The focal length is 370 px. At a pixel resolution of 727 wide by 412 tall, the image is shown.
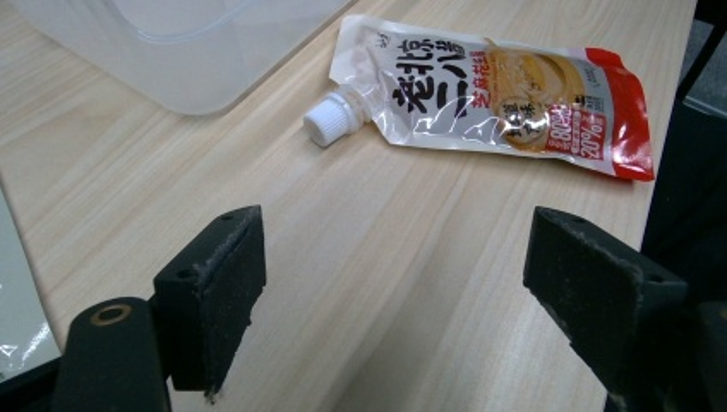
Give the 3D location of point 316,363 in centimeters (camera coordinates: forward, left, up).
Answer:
(13.0, 1.6, -5.5)

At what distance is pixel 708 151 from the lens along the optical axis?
289 millimetres

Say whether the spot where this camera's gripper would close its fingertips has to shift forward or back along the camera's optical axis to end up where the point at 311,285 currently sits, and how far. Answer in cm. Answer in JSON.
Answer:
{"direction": "forward", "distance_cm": 3.1}

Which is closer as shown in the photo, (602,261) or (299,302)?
(602,261)

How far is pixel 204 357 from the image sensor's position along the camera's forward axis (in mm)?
67

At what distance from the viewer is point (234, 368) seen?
0.13 meters

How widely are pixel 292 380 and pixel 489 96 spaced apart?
0.15 m

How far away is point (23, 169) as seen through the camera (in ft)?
0.52

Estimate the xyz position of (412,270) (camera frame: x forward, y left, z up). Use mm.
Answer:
(150, -20, -26)

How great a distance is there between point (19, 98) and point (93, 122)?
40mm

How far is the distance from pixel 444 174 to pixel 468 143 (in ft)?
0.06

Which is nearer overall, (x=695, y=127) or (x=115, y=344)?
(x=115, y=344)

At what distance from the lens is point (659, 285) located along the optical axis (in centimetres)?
6.3

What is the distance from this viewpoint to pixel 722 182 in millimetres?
274

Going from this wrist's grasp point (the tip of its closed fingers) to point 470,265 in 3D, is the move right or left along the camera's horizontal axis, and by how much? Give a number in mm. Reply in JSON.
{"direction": "right", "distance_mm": 34}

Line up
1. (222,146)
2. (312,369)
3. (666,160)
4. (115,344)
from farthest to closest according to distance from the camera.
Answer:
(666,160) > (222,146) > (312,369) > (115,344)

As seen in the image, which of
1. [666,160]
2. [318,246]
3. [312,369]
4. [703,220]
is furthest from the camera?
[666,160]

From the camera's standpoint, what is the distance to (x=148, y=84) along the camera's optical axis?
0.533 feet

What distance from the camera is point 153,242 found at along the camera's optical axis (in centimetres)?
14.7

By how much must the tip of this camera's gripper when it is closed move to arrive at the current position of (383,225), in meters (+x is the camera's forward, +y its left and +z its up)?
(0.046, 0.002, -0.002)

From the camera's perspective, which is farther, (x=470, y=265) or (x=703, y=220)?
(x=703, y=220)

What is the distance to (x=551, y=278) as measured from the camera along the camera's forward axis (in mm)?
87

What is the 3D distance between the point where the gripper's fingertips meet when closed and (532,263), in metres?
0.04

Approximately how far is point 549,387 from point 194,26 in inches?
9.66

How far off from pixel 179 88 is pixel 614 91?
0.675 feet

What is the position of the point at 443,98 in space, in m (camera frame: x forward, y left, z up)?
(0.175, -0.039, 0.050)

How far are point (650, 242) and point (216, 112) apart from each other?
11.63 inches
